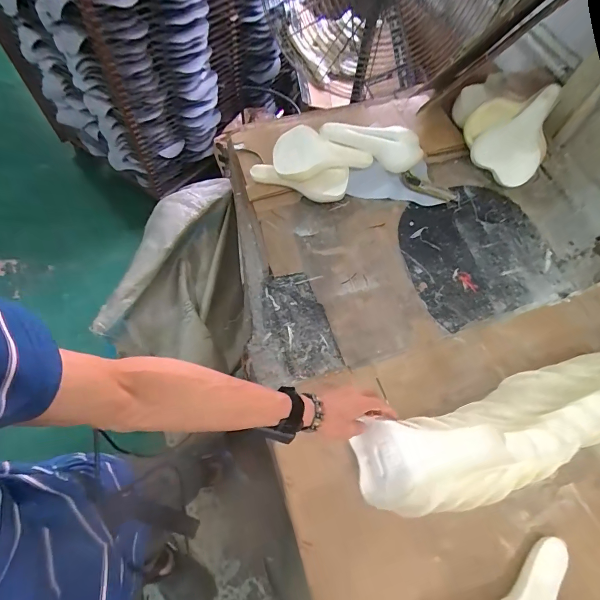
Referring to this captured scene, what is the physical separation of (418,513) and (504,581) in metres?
0.18

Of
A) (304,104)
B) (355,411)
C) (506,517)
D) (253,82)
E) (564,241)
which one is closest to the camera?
(355,411)

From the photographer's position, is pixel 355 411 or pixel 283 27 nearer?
pixel 355 411

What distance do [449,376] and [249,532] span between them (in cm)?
96.3

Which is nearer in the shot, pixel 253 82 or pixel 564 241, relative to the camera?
pixel 564 241

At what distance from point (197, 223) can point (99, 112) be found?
882mm

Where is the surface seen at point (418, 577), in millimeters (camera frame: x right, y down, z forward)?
(186, 436, 543)

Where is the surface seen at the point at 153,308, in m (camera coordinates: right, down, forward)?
(-0.432, 0.024, 1.018)

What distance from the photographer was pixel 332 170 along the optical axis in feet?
2.88

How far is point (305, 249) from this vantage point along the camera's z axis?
2.752 feet

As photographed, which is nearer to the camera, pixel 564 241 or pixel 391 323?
pixel 391 323

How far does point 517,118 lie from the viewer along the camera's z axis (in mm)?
883

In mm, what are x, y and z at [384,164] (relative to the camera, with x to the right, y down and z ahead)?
(219, -354, 899)

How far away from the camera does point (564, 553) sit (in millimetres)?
548

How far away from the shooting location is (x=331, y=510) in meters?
0.60

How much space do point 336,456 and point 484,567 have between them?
281 mm

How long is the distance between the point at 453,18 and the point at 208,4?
1064mm

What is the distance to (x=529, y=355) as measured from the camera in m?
0.73

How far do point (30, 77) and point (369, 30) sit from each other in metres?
1.64

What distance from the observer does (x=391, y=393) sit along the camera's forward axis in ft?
2.27

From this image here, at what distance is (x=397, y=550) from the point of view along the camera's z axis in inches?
22.25

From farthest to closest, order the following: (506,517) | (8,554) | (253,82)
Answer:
(253,82) → (506,517) → (8,554)

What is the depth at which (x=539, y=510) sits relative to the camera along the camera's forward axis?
600 mm
